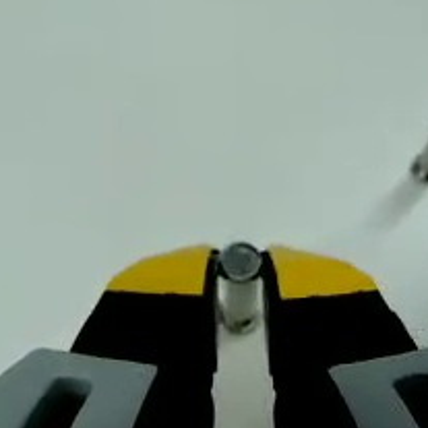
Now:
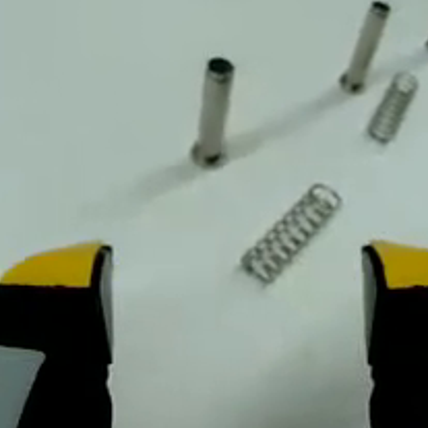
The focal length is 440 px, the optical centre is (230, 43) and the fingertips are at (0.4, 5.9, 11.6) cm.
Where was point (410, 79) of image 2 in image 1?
out of view
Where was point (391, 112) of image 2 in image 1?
out of view
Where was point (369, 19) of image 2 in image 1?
out of view
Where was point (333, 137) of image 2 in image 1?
[412, 256]
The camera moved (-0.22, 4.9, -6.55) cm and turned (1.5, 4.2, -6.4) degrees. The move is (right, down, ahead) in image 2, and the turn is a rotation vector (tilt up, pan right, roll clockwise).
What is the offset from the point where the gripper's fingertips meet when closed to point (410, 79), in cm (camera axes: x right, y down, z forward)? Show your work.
In image 1: out of view, so can't triangulate
Depth ≈ 24.9 cm
Right of the camera ≈ 10.9 cm
Down from the camera ≈ 2.2 cm
From the fingertips = (right, down, depth) − fingertips = (10.9, 2.2, 24.9) − (0.4, 5.9, 11.6) = (10.5, -3.7, 13.3) cm
Between the fingers? no
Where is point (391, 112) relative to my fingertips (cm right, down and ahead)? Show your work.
In image 1: out of view, so can't triangulate
Depth ≈ 23.3 cm
Right of the camera ≈ 9.1 cm
Down from the camera ≈ 3.9 cm
From the fingertips = (right, down, depth) − fingertips = (9.1, 3.9, 23.3) − (0.4, 5.9, 11.6) = (8.7, -2.0, 11.7) cm
Between the fingers? no
